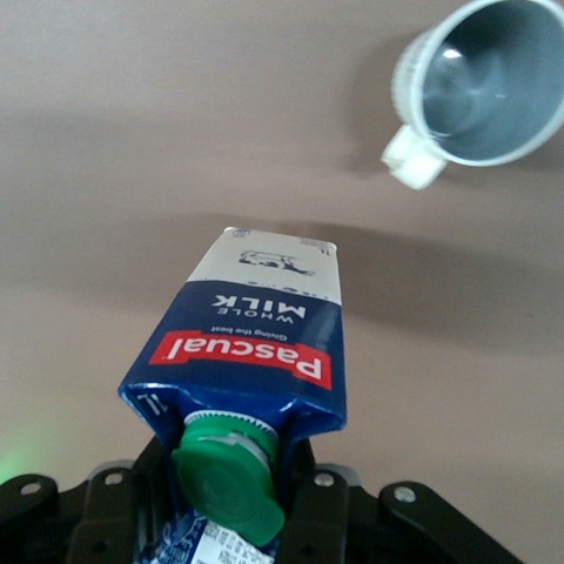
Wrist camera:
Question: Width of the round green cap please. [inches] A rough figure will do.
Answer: 1 inch

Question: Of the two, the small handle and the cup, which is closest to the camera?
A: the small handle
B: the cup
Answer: A

